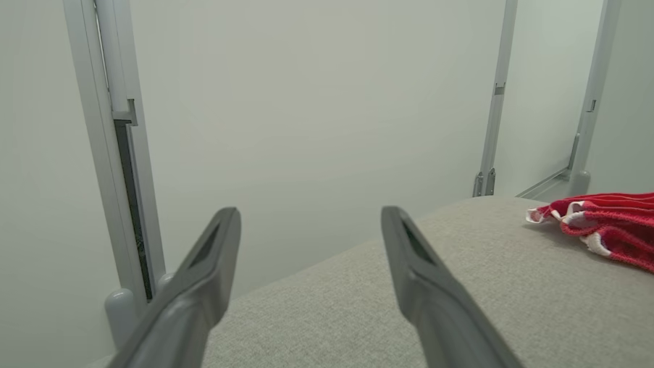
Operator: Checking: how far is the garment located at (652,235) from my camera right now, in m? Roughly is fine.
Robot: Roughly 0.31 metres
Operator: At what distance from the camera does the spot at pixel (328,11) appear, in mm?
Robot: Roughly 623 millimetres
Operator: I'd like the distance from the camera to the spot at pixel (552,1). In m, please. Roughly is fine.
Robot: Roughly 1.17 metres
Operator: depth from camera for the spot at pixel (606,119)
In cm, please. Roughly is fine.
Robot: Roughly 102 centimetres
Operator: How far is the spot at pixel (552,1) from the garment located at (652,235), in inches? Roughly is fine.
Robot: Roughly 46 inches
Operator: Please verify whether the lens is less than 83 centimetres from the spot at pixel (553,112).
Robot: Nope
